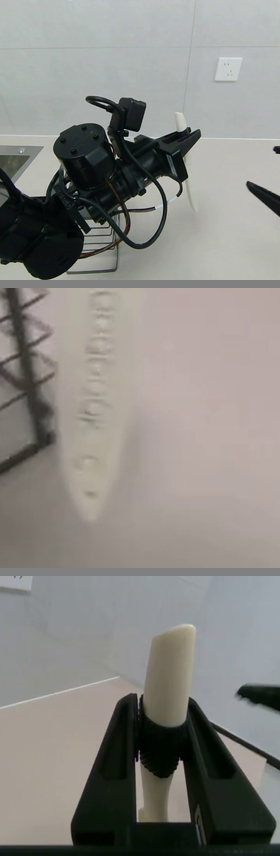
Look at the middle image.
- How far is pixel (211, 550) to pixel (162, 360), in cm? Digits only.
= 19.2
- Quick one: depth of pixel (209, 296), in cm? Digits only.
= 61.2
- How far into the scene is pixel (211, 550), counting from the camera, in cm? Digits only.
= 41.9
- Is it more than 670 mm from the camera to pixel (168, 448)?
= no
